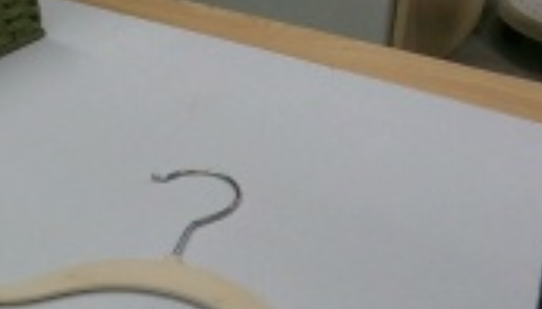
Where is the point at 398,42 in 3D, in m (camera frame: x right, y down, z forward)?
(0.269, -0.239, 1.604)

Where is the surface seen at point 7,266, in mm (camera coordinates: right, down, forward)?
(-125, 52, 307)

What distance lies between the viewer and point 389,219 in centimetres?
35.1

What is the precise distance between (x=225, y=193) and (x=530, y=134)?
0.598 ft

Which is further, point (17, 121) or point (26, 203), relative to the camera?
point (17, 121)

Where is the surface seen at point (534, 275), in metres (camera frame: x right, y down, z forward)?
(0.114, 0.055, 0.319)

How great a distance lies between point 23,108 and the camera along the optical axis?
0.44 metres

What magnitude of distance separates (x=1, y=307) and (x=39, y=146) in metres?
0.14

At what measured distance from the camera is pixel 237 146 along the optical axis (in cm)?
40.5

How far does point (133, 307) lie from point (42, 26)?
339 mm

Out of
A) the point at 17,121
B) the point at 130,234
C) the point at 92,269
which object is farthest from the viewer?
the point at 17,121

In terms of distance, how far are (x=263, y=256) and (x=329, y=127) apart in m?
0.13

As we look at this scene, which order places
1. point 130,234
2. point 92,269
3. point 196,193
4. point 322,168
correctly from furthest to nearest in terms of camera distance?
point 322,168, point 196,193, point 130,234, point 92,269

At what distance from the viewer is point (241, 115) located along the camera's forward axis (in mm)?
436

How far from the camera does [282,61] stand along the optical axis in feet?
1.64

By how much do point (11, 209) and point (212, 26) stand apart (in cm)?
30.1

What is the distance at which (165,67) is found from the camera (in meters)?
0.49

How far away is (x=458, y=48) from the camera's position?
1.97 metres

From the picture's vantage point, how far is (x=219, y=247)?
1.070 ft

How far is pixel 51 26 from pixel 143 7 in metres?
0.10

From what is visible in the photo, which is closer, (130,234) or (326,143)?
(130,234)

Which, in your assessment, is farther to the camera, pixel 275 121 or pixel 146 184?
pixel 275 121

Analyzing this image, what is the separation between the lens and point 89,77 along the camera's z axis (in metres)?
0.48
